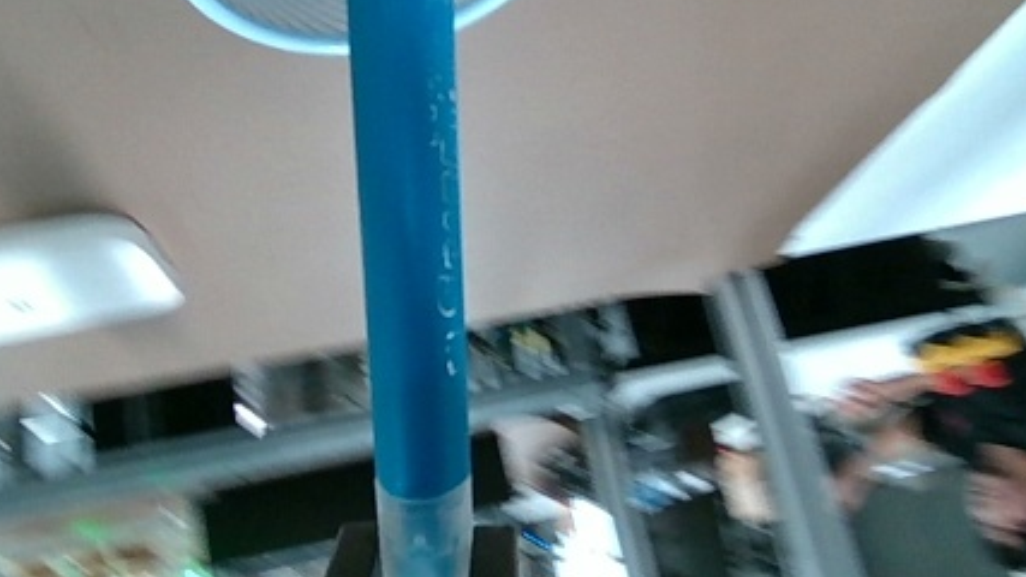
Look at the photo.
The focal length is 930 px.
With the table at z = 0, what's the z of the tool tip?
~22.5 centimetres.
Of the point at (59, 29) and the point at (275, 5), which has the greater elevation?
The point at (275, 5).
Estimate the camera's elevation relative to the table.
~23.0 centimetres.
